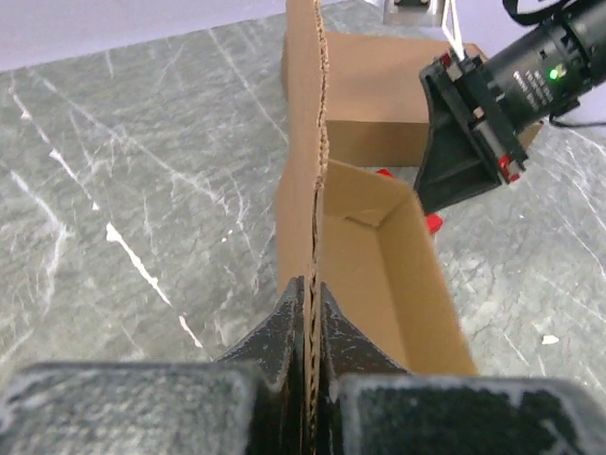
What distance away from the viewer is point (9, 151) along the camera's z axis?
0.41 meters

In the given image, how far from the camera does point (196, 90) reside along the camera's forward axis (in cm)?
51.5

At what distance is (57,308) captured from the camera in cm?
30.7

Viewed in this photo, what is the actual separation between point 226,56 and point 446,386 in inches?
23.84

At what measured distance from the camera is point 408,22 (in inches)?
11.51

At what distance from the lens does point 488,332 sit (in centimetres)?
33.9

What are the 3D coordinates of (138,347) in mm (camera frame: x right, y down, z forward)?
(-115, 84, 296)

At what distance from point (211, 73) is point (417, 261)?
0.39 meters

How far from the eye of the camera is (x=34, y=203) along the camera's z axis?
1.211 ft

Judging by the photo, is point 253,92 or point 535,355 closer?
point 535,355

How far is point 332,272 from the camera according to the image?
30.2 cm

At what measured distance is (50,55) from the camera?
52.5 cm

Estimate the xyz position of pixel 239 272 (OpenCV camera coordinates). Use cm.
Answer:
(-5.2, 3.7, 34.9)

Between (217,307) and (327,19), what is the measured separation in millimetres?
563

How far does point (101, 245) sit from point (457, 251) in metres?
0.32

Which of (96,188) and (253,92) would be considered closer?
(96,188)

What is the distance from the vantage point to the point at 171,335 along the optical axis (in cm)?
30.4

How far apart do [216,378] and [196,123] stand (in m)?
0.47

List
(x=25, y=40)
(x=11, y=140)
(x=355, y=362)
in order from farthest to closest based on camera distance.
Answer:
(x=25, y=40) > (x=11, y=140) > (x=355, y=362)

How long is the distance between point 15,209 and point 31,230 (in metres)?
0.03

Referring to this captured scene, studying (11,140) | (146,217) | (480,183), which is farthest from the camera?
(11,140)

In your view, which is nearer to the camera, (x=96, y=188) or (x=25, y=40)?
(x=96, y=188)

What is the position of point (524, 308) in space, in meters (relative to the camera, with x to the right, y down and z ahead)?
(0.194, 0.071, 0.360)
